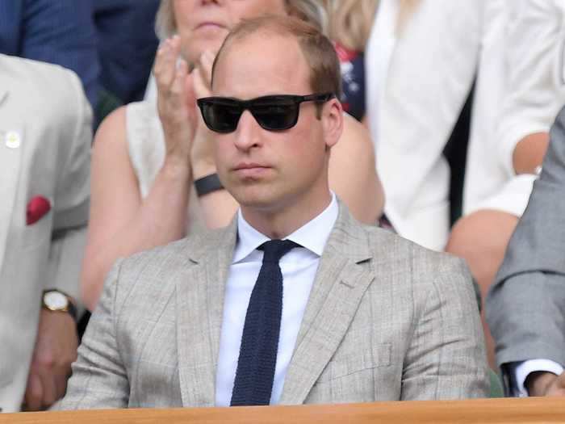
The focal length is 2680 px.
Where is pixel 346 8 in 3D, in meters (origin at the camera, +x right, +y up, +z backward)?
(0.17, 0.53, -6.98)

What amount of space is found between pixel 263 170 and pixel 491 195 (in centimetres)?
215

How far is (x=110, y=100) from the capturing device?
7949 mm

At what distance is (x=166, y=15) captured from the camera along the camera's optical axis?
6.43 metres

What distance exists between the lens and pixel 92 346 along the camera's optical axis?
15.2ft

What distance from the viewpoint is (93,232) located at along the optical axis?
5.79 metres

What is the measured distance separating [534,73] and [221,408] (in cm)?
384

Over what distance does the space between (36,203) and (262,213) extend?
1246mm

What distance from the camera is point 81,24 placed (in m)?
7.07

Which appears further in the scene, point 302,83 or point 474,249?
point 474,249

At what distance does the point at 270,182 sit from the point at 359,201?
1.20 metres

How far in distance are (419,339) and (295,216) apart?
1.32ft

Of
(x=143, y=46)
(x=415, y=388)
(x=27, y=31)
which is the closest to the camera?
(x=415, y=388)

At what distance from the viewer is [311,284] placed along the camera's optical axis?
178 inches

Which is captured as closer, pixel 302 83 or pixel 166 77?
pixel 302 83

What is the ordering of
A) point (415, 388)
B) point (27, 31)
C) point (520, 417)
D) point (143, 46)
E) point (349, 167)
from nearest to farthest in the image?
point (520, 417), point (415, 388), point (349, 167), point (27, 31), point (143, 46)

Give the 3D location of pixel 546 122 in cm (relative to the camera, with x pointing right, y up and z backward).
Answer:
(64, 22, -653)

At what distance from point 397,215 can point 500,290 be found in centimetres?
208

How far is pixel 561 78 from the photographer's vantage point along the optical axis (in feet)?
21.0

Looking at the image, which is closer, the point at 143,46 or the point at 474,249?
the point at 474,249

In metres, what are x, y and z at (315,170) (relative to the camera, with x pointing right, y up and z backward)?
(0.06, 0.07, -4.54)

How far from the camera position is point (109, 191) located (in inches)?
233

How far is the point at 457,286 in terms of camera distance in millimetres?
4406
